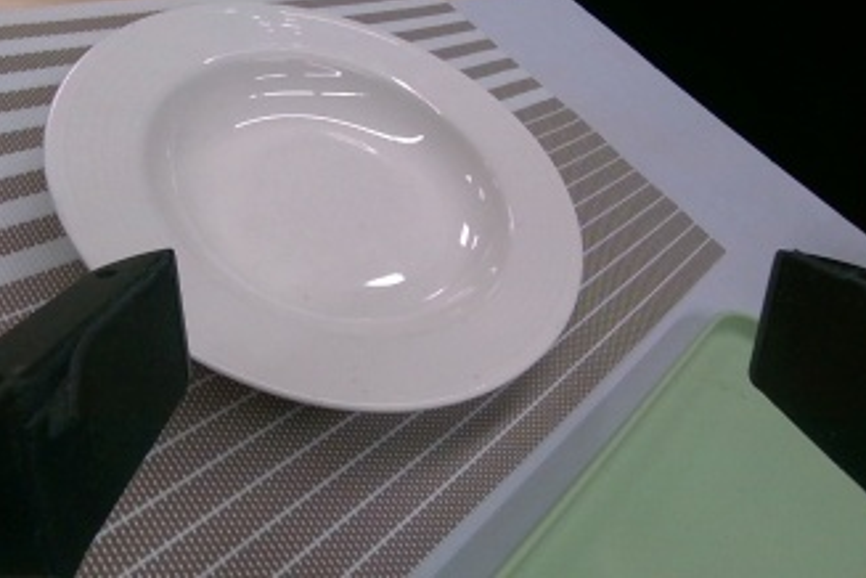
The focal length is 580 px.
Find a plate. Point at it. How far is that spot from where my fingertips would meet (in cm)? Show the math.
Where the fingertips would meet: pixel (458, 270), depth ~ 11.2 cm
Plate: pixel (274, 144), depth ~ 26.3 cm
Ahead = object depth - fingertip depth = 26.3 - 11.2 = 15.1 cm
Right of the fingertips ~ -7.1 cm
Down from the fingertips ~ -5.5 cm
Straight-line distance = sqrt(ahead**2 + right**2 + down**2) = sqrt(15.1**2 + (-7.1)**2 + (-5.5)**2) = 17.6 cm
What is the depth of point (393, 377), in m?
0.182
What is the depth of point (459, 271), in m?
0.248
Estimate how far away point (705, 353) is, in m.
0.288
